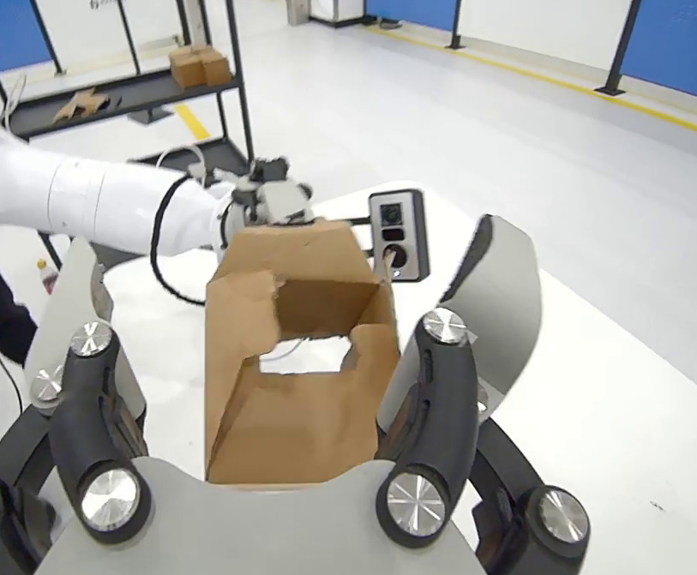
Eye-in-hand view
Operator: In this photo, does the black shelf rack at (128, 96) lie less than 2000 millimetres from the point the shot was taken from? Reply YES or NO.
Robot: YES.
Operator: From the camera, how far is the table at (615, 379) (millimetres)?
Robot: 496 millimetres.
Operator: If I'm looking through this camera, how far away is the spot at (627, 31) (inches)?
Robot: 97.9 inches.
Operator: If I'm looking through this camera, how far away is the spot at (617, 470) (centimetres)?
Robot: 43.0 centimetres.
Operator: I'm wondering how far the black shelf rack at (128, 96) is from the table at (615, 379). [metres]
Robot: 1.392 metres.
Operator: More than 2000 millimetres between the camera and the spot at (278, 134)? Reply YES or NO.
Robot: YES.
